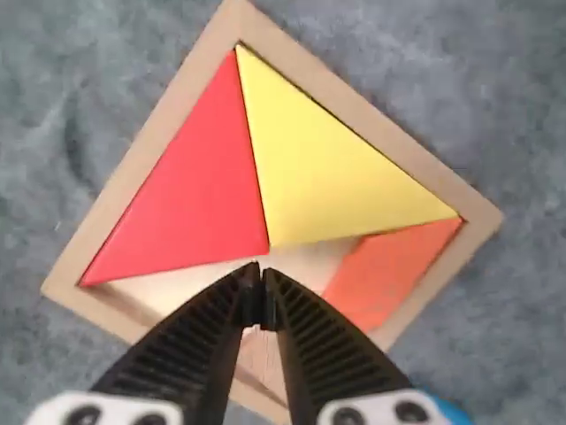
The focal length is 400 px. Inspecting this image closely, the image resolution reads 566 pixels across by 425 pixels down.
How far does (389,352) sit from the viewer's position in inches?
6.67

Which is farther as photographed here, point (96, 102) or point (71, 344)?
point (71, 344)

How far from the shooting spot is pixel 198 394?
7.6cm

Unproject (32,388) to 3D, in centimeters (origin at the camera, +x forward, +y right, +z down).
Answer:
(16.2, -10.6, 7.1)

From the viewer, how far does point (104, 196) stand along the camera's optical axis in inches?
5.33

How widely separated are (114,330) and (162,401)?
3.39 inches

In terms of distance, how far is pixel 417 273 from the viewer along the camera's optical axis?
14.9 cm

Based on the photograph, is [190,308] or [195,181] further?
[195,181]

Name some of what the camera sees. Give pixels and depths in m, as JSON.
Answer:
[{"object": "tray", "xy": [152, 147], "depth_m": 0.132}]

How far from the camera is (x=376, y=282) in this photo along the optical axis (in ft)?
0.49

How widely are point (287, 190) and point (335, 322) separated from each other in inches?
2.05

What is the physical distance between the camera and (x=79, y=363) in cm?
16.1

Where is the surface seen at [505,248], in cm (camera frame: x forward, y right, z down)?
(15.9, 8.5, 1.4)

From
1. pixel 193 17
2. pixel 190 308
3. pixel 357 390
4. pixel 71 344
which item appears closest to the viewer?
pixel 357 390

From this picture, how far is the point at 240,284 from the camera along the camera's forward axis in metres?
0.11

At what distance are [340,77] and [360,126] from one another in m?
0.02

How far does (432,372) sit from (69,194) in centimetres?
16.1

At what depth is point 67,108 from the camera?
0.14 m
